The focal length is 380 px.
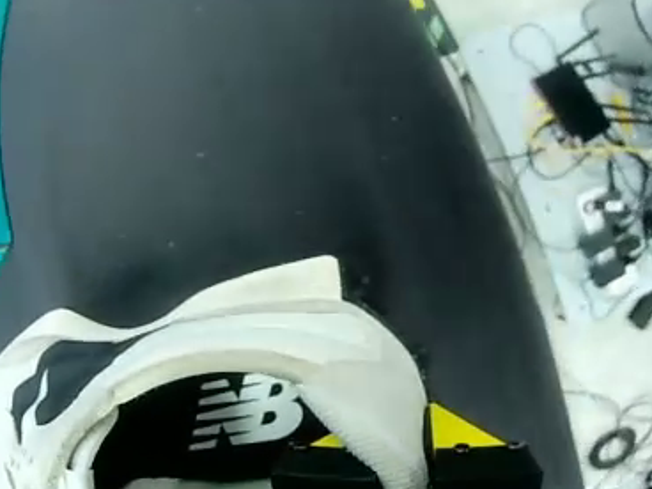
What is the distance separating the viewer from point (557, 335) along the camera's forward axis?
0.880m

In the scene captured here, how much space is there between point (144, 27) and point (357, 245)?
0.230 metres

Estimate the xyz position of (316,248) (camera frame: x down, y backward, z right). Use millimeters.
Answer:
(2, -214, -6)

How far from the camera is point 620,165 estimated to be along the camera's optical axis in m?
0.675

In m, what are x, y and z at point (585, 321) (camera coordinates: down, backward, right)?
(0.195, -0.775, 0.655)

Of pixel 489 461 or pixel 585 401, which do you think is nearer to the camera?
pixel 489 461

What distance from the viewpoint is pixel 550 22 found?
0.688m

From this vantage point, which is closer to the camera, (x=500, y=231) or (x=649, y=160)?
(x=500, y=231)

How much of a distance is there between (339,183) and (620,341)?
111.4 centimetres

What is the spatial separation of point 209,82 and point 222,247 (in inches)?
4.11

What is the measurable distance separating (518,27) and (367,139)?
82.0 cm

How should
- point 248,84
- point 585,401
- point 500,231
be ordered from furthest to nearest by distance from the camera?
1. point 585,401
2. point 248,84
3. point 500,231

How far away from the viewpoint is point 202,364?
0.094m

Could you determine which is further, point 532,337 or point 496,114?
point 496,114

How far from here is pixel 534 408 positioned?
0.649 ft

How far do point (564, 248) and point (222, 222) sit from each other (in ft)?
2.667

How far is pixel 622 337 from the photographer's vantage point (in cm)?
83.3

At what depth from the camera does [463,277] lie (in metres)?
0.198

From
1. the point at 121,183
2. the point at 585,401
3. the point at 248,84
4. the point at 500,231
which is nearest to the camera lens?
the point at 500,231

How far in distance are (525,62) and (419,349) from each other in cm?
82.4

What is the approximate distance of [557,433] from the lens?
0.644 ft

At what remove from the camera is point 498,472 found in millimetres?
67

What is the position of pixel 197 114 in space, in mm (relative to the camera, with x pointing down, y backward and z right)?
(-82, -220, -85)
